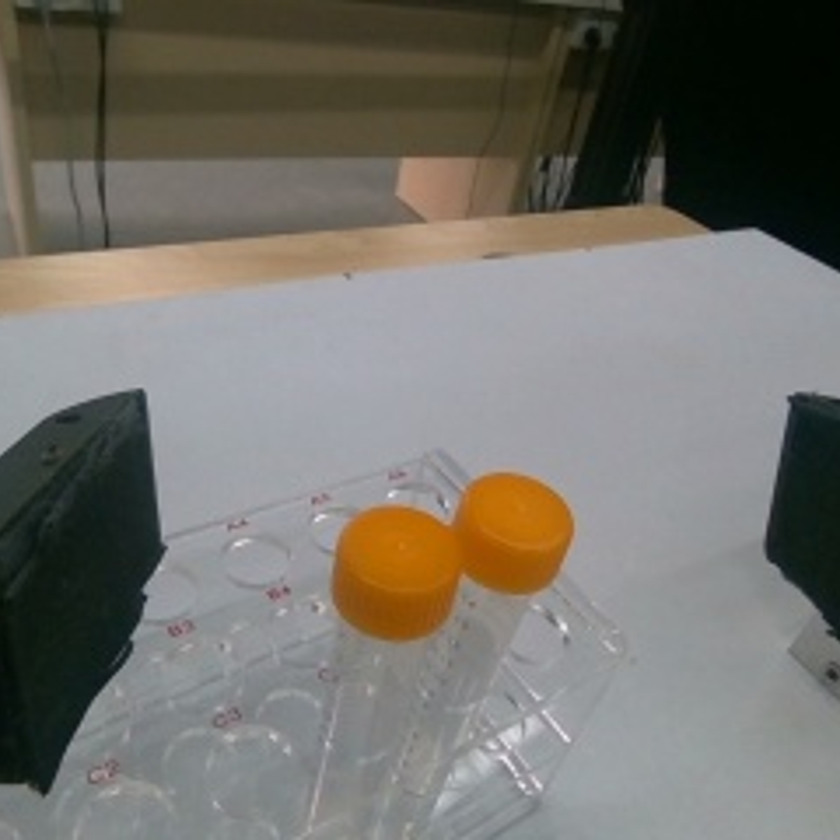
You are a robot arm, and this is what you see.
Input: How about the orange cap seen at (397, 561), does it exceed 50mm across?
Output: Nope.
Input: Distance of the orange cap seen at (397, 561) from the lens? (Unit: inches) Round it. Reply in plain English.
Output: The orange cap seen at (397, 561) is at a depth of 5in.
